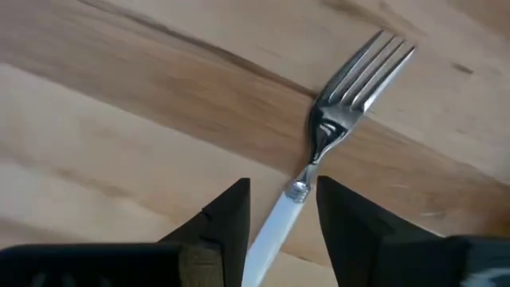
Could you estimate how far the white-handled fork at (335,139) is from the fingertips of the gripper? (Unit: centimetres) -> 3.8 cm
